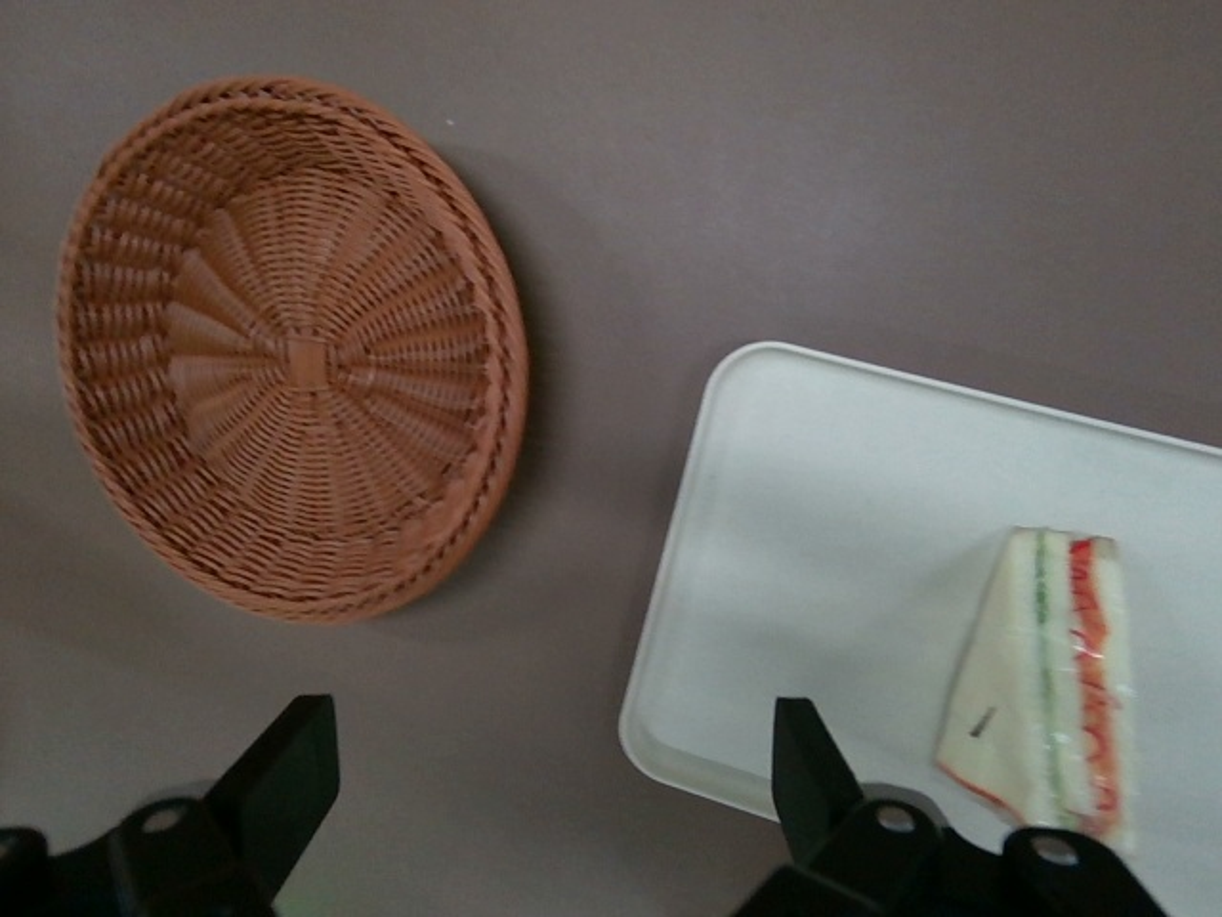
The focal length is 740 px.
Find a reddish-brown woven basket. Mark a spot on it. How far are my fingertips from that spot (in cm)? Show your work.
Where the fingertips would meet: pixel (561, 705), depth ≈ 16.3 cm
Reddish-brown woven basket: pixel (294, 342), depth ≈ 43.6 cm
Ahead = object depth − fingertip depth = 43.6 − 16.3 = 27.3 cm
Right of the fingertips ≈ -17.8 cm
Down from the fingertips ≈ -12.7 cm
Straight-line distance = √(ahead² + right² + down²) = √(27.3² + (-17.8)² + (-12.7)²) = 35.0 cm
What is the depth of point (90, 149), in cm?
46.4
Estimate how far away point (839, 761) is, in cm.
12.0
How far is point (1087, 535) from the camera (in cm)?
37.1
